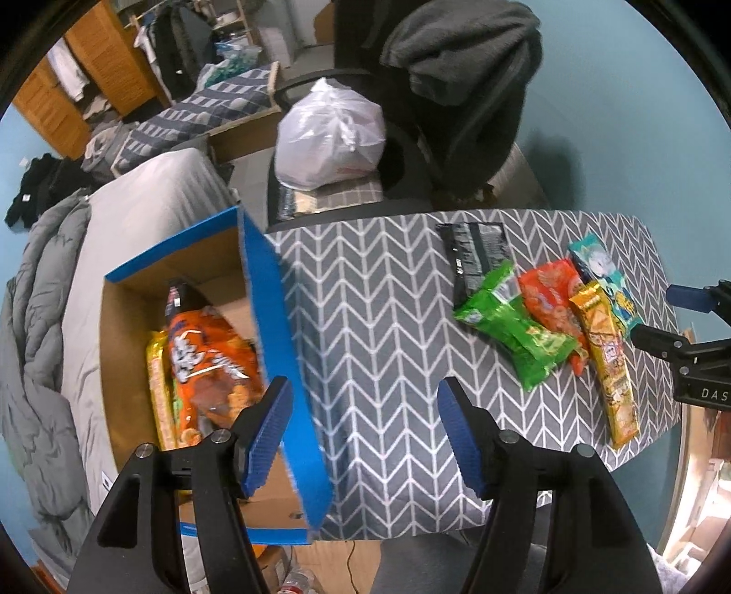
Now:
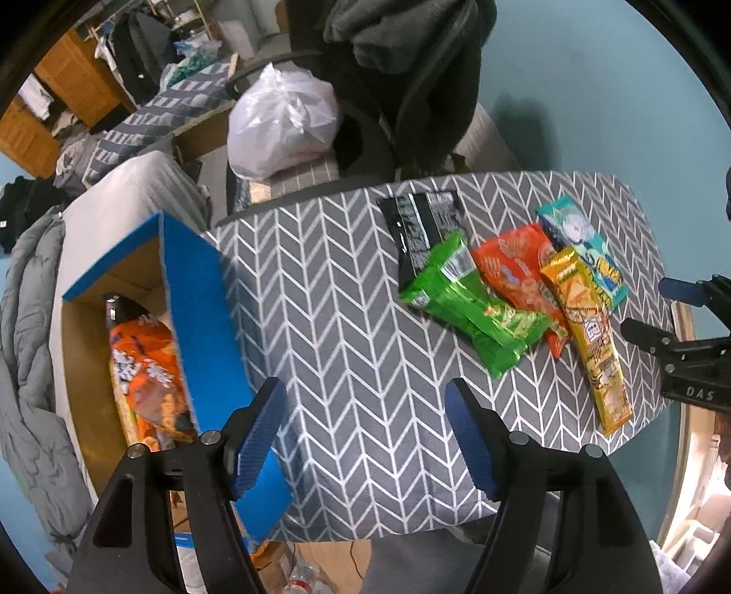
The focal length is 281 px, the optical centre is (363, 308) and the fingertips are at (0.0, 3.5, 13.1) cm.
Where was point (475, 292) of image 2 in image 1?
[521, 313]
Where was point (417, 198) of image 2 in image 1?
[470, 228]
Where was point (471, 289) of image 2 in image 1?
[518, 310]
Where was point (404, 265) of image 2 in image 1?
[459, 286]
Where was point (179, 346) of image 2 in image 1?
[259, 339]
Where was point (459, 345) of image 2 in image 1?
[499, 360]
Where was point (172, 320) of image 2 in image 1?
[254, 314]
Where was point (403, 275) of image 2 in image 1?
[458, 294]
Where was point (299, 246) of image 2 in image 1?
[360, 259]
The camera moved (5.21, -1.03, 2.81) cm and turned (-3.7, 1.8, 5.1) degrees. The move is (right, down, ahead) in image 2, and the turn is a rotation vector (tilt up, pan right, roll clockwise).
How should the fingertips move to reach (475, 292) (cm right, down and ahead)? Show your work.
In image 1: (521, 313)
Lens distortion: too large to triangulate
Estimated depth ≈ 22.1 cm
Right of the camera ≈ 9.3 cm
Down from the camera ≈ -1.3 cm
Offset = (right, down, depth) - fingertips = (9.3, -1.3, 22.1) - (0.0, 3.5, 13.1) = (9.3, -4.8, 9.0) cm
Would the fingertips close on that exact spot? no
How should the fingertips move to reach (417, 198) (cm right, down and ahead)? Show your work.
In image 1: (470, 228)
Lens distortion: too large to triangulate
Estimated depth ≈ 27.5 cm
Right of the camera ≈ 5.7 cm
Down from the camera ≈ -11.5 cm
Offset = (right, down, depth) - fingertips = (5.7, -11.5, 27.5) - (0.0, 3.5, 13.1) = (5.7, -15.0, 14.4) cm
Would the fingertips close on that exact spot? no
